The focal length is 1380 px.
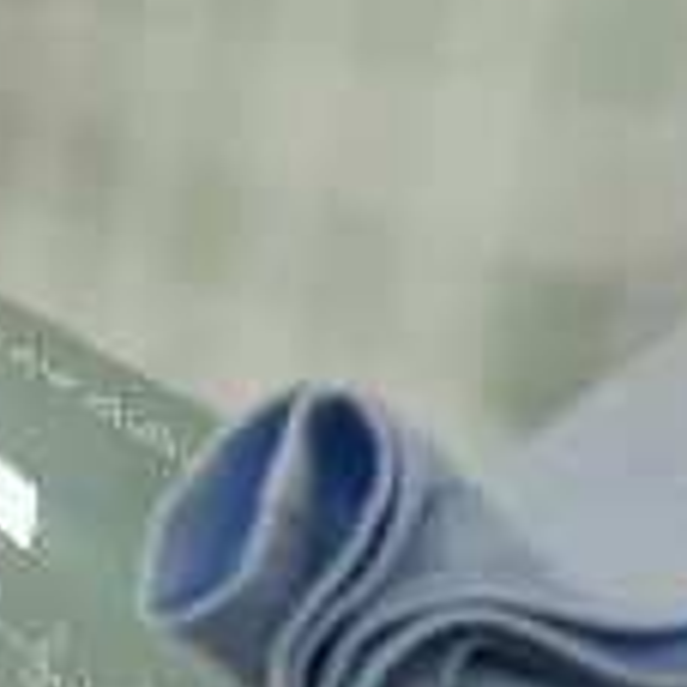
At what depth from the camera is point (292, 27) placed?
43.6 cm

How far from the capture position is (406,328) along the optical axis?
15.20 inches

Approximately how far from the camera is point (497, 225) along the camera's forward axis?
14.15 inches

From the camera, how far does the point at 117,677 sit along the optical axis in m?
0.501

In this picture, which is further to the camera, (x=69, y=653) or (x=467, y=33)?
(x=69, y=653)

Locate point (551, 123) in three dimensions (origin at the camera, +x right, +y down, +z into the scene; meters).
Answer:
(0.051, -0.054, 0.346)

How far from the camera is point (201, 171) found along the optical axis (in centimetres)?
47.6

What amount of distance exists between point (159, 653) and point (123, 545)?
1.76 inches

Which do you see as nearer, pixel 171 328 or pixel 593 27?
pixel 593 27

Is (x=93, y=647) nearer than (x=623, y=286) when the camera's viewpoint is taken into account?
No

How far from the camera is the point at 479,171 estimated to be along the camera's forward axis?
366 millimetres

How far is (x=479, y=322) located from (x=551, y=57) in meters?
0.068

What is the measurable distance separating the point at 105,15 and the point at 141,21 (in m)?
0.028

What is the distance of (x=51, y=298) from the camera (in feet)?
1.835

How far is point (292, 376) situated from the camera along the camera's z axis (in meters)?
0.427

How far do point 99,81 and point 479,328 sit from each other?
0.236 meters

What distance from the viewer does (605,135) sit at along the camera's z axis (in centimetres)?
33.1

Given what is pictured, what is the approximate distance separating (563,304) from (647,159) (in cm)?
4.0

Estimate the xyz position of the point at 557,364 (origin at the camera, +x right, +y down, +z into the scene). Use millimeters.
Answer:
(52, 5, 339)

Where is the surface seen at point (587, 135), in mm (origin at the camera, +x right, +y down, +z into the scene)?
(58, -49, 336)

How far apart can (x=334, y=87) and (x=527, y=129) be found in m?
0.086
